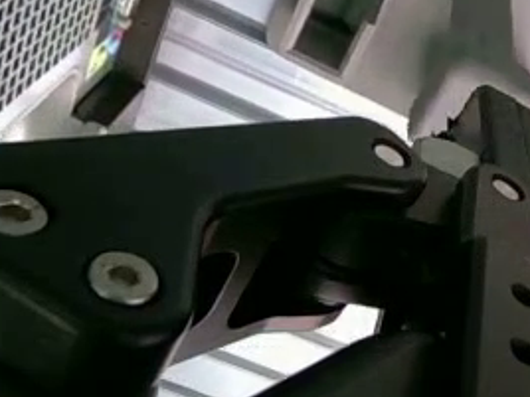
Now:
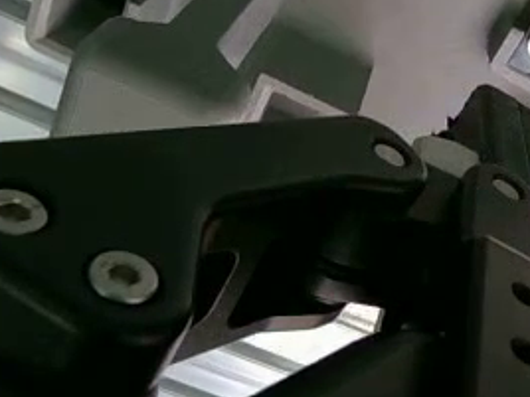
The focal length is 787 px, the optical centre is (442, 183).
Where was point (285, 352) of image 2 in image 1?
hidden
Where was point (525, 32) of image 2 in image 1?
out of view
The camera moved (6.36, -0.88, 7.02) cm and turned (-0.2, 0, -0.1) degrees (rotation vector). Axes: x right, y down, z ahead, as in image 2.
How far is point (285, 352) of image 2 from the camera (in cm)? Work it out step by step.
In image 1: hidden, so can't triangulate
Depth ≈ 36.6 cm
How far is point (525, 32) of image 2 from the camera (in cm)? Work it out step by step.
In image 1: out of view, so can't triangulate
Depth ≈ 25.7 cm
